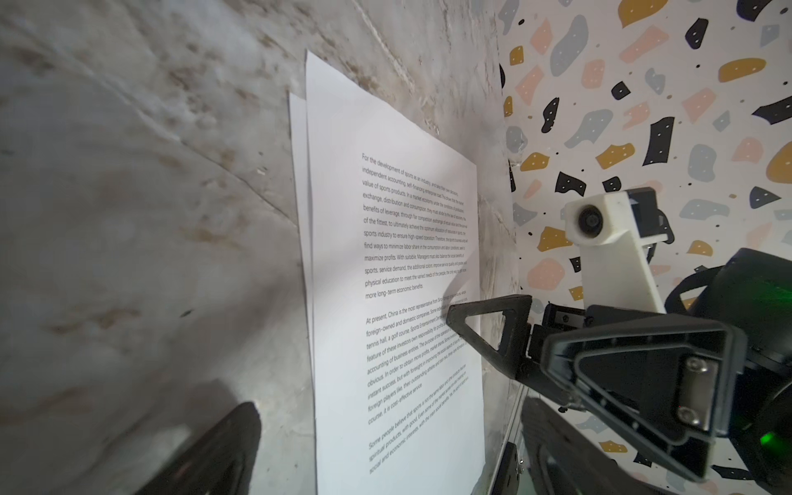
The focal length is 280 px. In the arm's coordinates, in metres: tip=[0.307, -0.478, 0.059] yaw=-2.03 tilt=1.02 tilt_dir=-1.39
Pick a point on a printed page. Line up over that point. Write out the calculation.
Printed page: at (400, 401)
Spot straight below the gripper: (304, 390)
Gap right in the picture: about 0.073 m
Gap up in the picture: about -0.028 m
Picture right, in the arm's axes = (cos(yaw), sin(yaw)) = (cos(-2.03), sin(-2.03)) = (-0.443, -0.896)
Picture up, in the arm's axes = (-sin(yaw), cos(yaw)) = (0.896, -0.443)
Move = gap right * picture right + gap up * picture up = 0.073 * (-0.443, -0.896) + (-0.028) * (0.896, -0.443) = (-0.057, -0.053) m
Goal = tip + move = (0.307, -0.478) + (-0.057, -0.053) = (0.250, -0.531) m
Length of the move = sqrt((-0.057)^2 + (-0.053)^2) = 0.078 m
Lined up already (within 0.02 m)? 0.078 >= 0.02, so no
